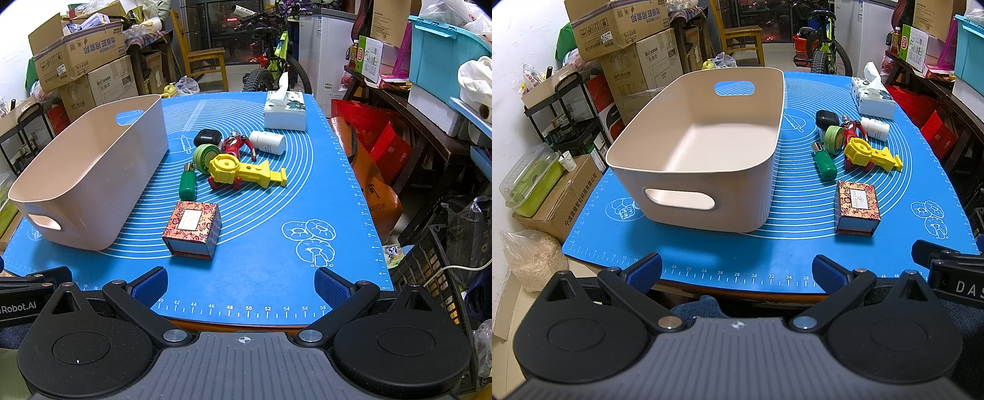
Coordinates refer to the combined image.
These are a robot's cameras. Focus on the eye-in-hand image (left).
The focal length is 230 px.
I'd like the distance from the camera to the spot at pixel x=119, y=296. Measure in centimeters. Roughly 7.5 centimeters from the viewpoint.
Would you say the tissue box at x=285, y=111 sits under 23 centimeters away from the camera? No.
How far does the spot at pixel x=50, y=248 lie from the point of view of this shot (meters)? About 0.287 meters from the camera.
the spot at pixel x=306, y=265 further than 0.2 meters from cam Yes.
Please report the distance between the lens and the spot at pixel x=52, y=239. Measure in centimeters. Somewhere near 27.3 centimeters.
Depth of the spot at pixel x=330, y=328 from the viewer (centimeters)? Depth: 6.1 centimeters.
